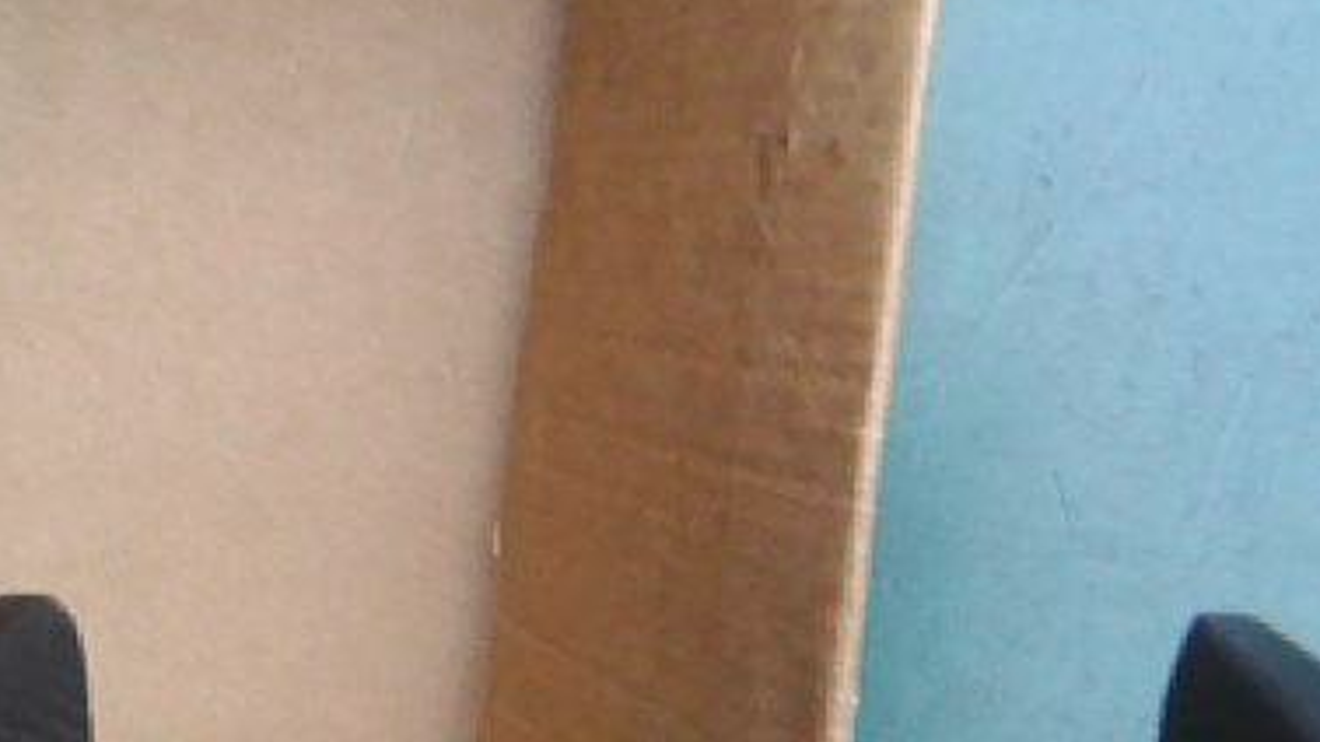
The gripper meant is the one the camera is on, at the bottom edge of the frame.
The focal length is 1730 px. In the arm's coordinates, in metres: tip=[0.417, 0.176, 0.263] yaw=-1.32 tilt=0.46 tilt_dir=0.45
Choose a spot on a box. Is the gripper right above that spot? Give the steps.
Box: pixel (215, 134)
Spot straight below the gripper: (709, 545)
Offset right in the image ≈ -0.087 m
Offset up in the image ≈ 0.070 m
Image right, in the arm's axes = (cos(yaw), sin(yaw)) = (cos(-1.32), sin(-1.32)) = (0.248, -0.969)
Image up, in the arm's axes = (-sin(yaw), cos(yaw)) = (0.969, 0.248)
Move = offset right × image right + offset up × image up = -0.087 × (0.248, -0.969) + 0.070 × (0.969, 0.248) = (0.046, 0.102) m
Goal = tip + move = (0.417, 0.176) + (0.046, 0.102) = (0.463, 0.278) m
Length of the move = √(0.046² + 0.102²) = 0.112 m
Lined up (within 0.02 m)? 0.112 ≥ 0.02, so no
